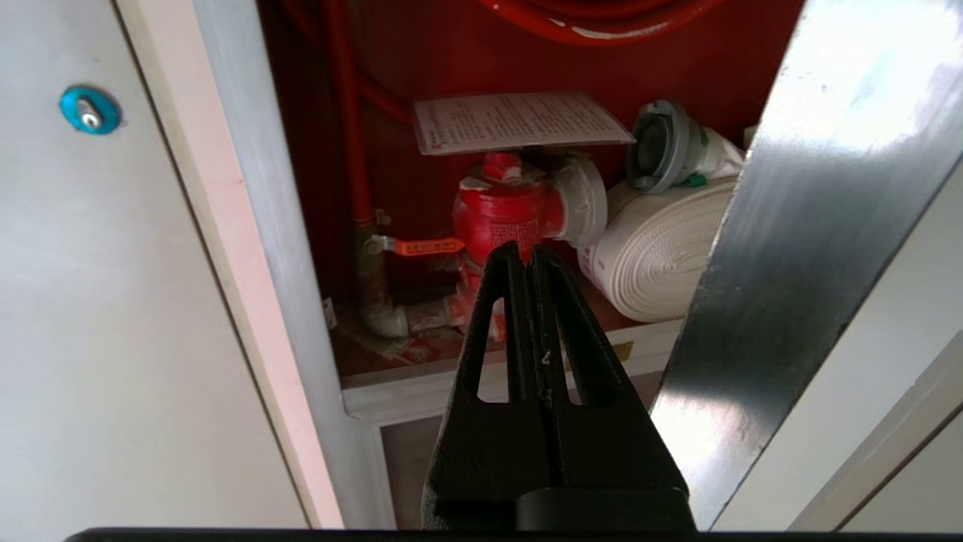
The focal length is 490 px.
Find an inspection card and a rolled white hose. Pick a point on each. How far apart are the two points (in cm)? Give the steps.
Inspection card: pixel (520, 120), depth: about 48.8 cm
Rolled white hose: pixel (661, 257), depth: about 62.4 cm
Gap across the image: about 23.2 cm
Depth gap = 62.4 - 48.8 = 13.6 cm
Straight-line distance = sqrt(gap across the image^2 + depth gap^2) = sqrt(23.2^2 + 13.6^2) = 26.9 cm
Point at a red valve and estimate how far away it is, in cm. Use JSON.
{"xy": [499, 214], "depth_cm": 52.6}
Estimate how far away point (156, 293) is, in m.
0.66
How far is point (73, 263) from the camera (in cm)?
61.1
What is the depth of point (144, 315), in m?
0.68
